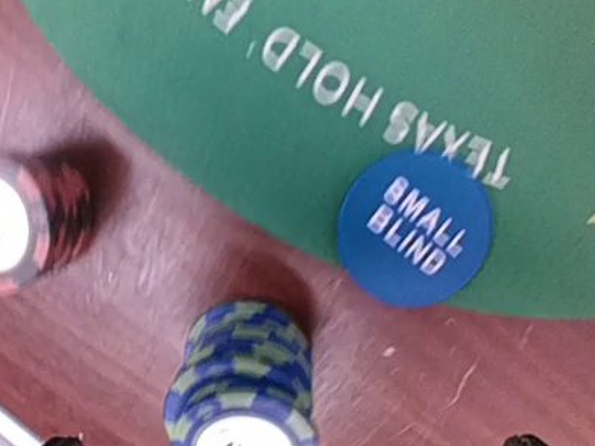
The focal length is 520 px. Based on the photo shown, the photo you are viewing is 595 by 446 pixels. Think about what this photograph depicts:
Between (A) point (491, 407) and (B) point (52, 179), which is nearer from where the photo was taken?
(B) point (52, 179)

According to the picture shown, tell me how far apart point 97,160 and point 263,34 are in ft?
0.21

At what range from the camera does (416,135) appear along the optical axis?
0.15 meters

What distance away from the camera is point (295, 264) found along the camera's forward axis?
162mm

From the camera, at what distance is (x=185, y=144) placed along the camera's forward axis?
0.499 feet

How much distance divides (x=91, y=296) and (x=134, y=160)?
1.96 inches

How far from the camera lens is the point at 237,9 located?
5.65 inches

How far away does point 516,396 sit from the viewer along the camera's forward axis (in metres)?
0.17

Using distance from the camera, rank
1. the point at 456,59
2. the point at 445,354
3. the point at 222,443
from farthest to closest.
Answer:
1. the point at 445,354
2. the point at 456,59
3. the point at 222,443

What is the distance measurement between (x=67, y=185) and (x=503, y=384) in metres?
0.16

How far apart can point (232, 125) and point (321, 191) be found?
33 mm

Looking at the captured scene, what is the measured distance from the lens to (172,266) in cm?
16.2

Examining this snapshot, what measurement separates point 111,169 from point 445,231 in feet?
0.35

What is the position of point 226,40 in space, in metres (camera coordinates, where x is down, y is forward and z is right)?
(-0.054, 0.145, -0.021)

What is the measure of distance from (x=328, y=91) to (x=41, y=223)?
9.0cm

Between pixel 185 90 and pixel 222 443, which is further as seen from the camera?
pixel 185 90

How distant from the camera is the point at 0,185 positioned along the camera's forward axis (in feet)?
0.40

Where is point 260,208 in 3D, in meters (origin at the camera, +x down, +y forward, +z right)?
(-0.004, 0.156, -0.011)

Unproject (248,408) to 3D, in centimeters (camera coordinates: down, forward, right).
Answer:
(4.7, 12.5, -1.2)

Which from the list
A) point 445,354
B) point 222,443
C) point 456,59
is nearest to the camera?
point 222,443

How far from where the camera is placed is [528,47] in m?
0.14

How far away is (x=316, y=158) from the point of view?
153mm
